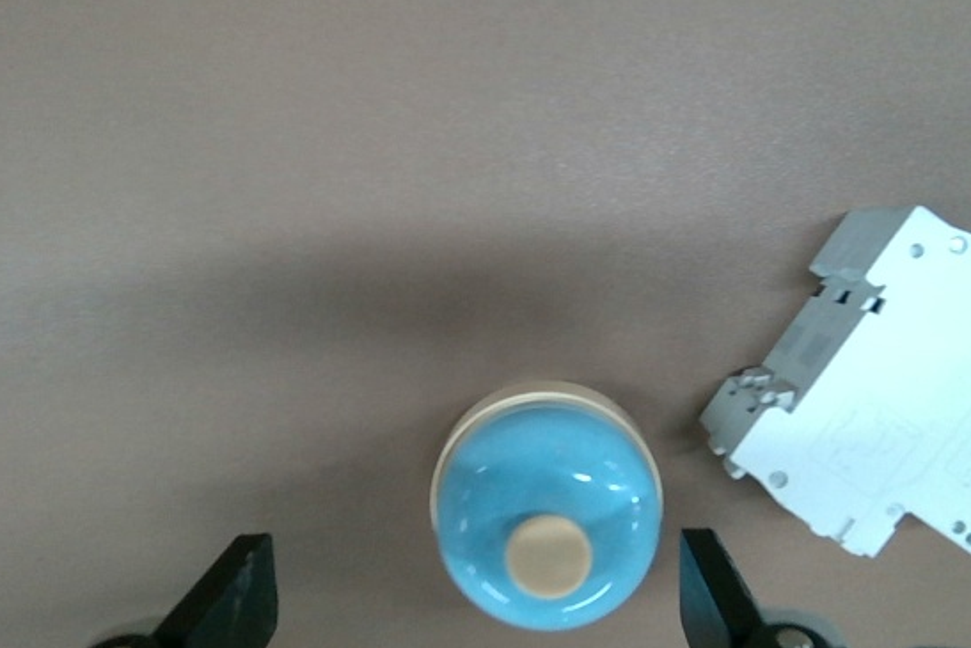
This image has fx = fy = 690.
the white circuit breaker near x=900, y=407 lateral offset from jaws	10 cm right
